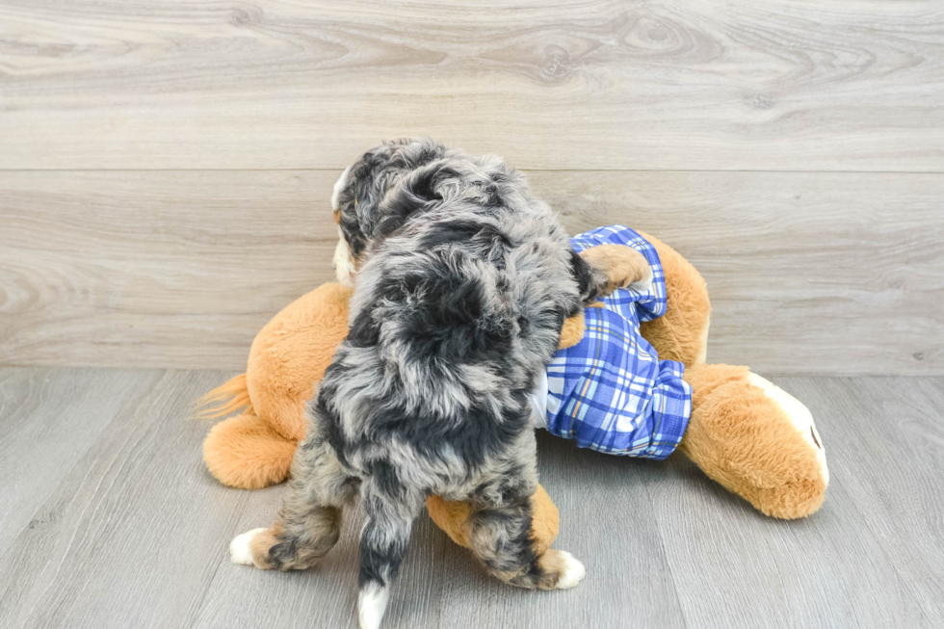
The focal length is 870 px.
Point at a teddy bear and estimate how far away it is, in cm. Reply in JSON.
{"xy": [653, 423], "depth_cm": 61.9}
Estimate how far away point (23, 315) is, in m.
0.78
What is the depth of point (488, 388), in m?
0.49
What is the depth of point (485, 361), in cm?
49.1
